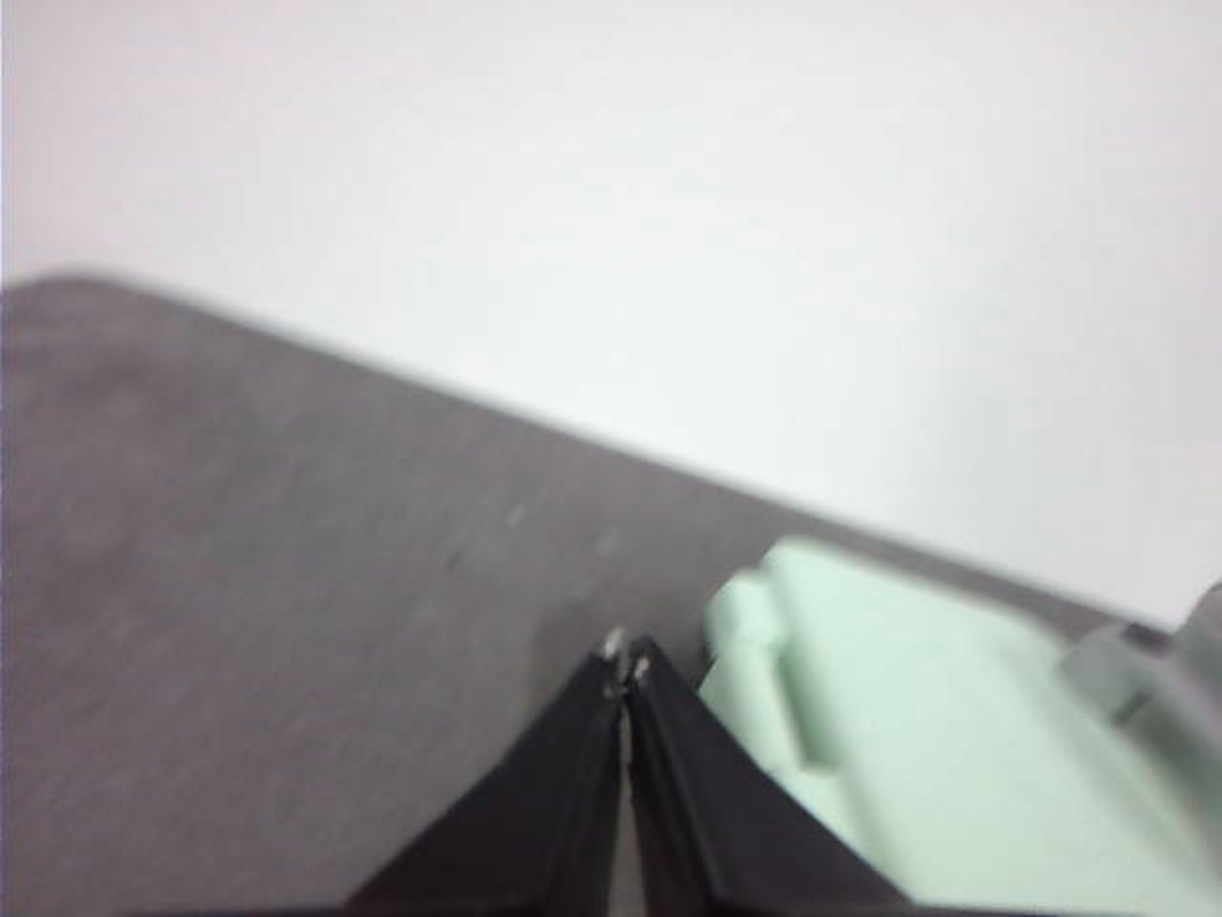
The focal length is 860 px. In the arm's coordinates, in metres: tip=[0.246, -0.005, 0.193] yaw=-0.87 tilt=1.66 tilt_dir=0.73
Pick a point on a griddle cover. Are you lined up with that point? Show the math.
Griddle cover: pixel (936, 747)
Where the gripper would land if lowered straight down: below the picture
Gap right in the picture ≈ 0.140 m
Gap up in the picture ≈ 0.157 m
Picture right, in the arm's axes = (cos(yaw), sin(yaw)) = (cos(-0.87), sin(-0.87)) = (0.645, -0.764)
Picture up, in the arm's axes = (-sin(yaw), cos(yaw)) = (0.764, 0.645)
Move = gap right × picture right + gap up × picture up = 0.140 × (0.645, -0.764) + 0.157 × (0.764, 0.645) = (0.210, -0.006) m
Goal = tip + move = (0.246, -0.005) + (0.210, -0.006) = (0.456, -0.011) m
Distance to move = √(0.210² + (-0.006)²) = 0.210 m
Lined up (within 0.02 m)? 0.210 ≥ 0.02, so no
